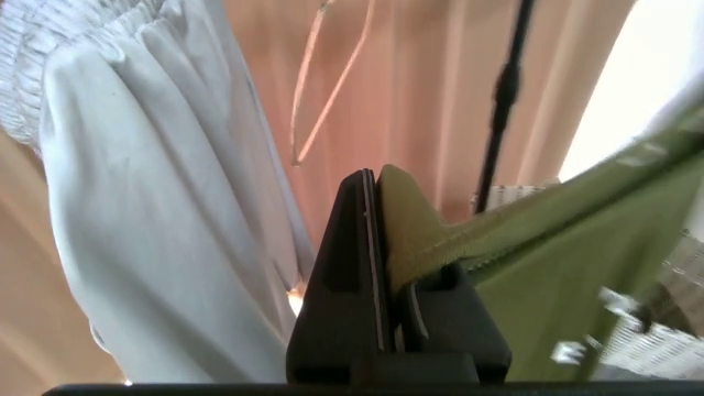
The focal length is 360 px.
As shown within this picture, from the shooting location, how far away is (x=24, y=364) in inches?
29.90

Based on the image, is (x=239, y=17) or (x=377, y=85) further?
(x=377, y=85)

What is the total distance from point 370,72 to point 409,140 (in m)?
0.223

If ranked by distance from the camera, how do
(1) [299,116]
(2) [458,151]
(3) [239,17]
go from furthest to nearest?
(2) [458,151]
(1) [299,116]
(3) [239,17]

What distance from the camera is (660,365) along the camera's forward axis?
591 mm

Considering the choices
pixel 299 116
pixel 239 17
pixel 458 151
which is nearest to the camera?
pixel 239 17

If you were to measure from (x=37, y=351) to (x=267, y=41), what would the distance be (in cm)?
80.3

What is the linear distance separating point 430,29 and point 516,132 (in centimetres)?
42.5

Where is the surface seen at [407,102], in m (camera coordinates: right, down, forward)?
(0.139, -0.215, 0.832)

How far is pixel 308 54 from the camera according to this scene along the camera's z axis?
0.671 metres

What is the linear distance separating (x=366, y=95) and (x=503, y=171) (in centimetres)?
54.0

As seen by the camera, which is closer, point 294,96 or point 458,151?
point 294,96

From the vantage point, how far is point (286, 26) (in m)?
0.618

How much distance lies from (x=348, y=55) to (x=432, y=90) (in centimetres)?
24.1

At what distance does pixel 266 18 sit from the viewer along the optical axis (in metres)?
0.594

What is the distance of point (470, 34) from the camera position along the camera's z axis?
79.8cm

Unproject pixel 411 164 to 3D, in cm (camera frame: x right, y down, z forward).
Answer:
(17.0, -8.2, 95.1)

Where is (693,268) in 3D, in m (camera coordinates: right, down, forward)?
(0.728, 0.157, 0.743)

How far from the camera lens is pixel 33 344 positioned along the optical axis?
0.738 metres

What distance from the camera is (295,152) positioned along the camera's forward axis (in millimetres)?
776

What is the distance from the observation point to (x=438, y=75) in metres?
0.823

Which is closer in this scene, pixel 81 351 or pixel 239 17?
pixel 239 17

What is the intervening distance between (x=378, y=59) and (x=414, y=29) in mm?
95
